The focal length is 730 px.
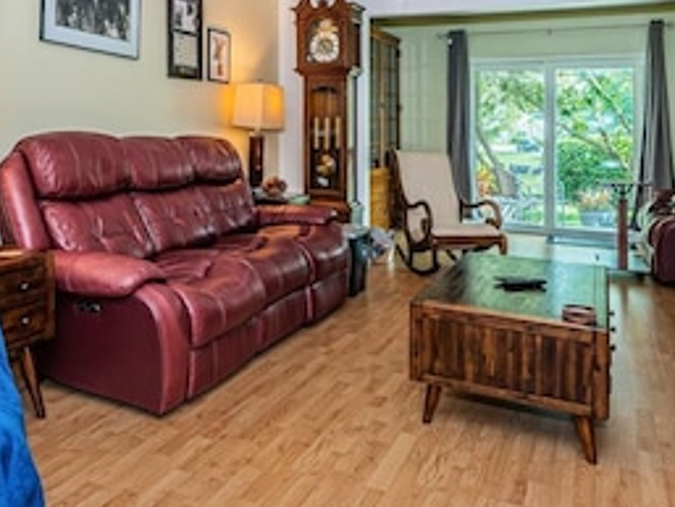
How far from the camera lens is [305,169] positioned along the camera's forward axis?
228 inches

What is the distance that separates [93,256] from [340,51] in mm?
3221

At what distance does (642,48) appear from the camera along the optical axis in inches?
310

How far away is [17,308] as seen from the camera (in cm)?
256

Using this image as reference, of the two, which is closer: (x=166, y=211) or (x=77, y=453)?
(x=77, y=453)

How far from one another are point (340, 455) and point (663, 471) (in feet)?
3.42

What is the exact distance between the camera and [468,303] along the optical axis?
279 cm

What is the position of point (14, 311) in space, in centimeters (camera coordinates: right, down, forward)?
(-121, 22, 255)

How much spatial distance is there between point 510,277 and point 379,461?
44.6 inches

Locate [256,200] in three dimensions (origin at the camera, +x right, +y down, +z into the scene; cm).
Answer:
(-59, -36, 501)

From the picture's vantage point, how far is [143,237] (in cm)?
354

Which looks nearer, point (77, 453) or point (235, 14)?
point (77, 453)

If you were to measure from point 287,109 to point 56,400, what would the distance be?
11.7 feet

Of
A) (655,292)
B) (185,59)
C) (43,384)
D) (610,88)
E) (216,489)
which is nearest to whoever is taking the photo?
(216,489)

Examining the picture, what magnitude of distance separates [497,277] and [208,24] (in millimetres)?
2741

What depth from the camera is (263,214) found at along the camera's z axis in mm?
4686

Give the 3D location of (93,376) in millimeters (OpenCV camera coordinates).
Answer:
(-1013, 508, 2870)

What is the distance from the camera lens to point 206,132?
16.2ft

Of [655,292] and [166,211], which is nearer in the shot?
[166,211]

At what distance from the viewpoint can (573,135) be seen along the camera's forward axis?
8.26 metres

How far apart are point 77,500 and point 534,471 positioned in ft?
4.82

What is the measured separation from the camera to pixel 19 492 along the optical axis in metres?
1.09

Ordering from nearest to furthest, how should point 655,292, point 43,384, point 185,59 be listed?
point 43,384, point 185,59, point 655,292
